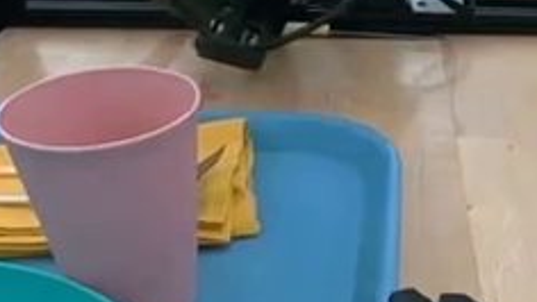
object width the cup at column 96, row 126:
69 millimetres.
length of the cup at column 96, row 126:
103 millimetres.
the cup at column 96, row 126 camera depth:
352 millimetres.
